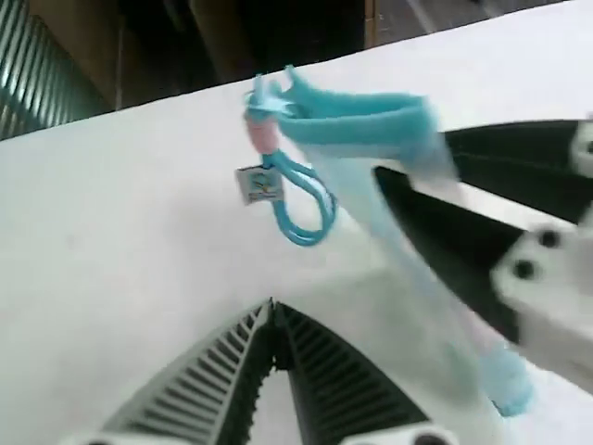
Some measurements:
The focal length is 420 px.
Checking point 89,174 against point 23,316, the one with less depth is point 23,316.
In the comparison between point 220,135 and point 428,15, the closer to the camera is point 220,135.
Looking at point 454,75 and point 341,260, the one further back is point 454,75.
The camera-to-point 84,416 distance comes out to 0.32 m.
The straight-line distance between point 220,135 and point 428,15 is 1.48 m.
